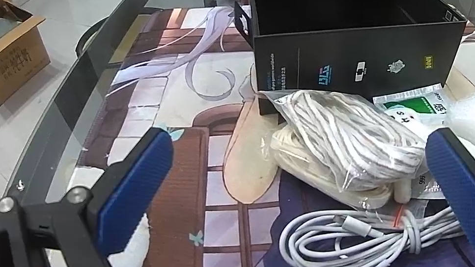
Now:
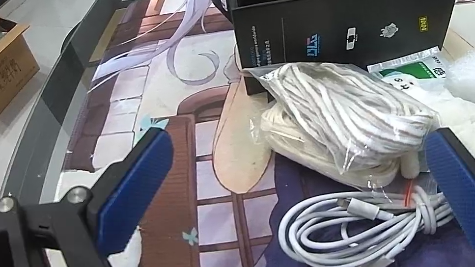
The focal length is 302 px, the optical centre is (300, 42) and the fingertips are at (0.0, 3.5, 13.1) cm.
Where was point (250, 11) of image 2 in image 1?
[270, 39]
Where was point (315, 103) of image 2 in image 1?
[323, 129]
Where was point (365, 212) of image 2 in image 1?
[358, 229]
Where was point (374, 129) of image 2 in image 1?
[373, 156]
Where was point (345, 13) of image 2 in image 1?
[357, 48]
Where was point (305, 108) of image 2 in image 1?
[313, 132]
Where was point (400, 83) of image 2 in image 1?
[401, 116]
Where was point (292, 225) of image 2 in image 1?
[292, 235]
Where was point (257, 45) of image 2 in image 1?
[273, 71]
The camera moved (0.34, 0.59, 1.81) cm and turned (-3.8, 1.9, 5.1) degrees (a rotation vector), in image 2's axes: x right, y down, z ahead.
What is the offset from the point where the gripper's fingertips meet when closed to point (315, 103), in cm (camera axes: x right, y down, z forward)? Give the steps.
In image 1: (323, 129)
Lens distortion: small
Without the rotation = (323, 129) rotated by (3.8, -1.9, -5.1) degrees = (319, 106)
Shift in x = 319 - 315 = 4 px, too small to triangulate
Depth by eye: about 14.8 cm
Right of the camera = (x - centre x) * depth / focal length = (315 - 300) * 14.8 / 302 = 0.7 cm
Down from the camera = (y - centre y) * depth / focal length = (103 - 42) * 14.8 / 302 = 3.0 cm
From the fingertips = (right, down, depth) - fingertips = (0.7, 3.0, 14.8) - (0.0, 3.5, 13.1) = (0.7, -0.5, 1.7) cm
Is that point where the fingertips would close? no
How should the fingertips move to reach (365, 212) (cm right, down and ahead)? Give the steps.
In image 1: (358, 229)
Lens distortion: too large to triangulate
Depth by eye: about 12.7 cm
Right of the camera: about 3.1 cm
Down from the camera: about 8.2 cm
From the fingertips = (right, down, depth) - fingertips = (3.1, 8.2, 12.7) - (0.0, 3.5, 13.1) = (3.1, 4.7, -0.4) cm
Is that point where the fingertips would close? no
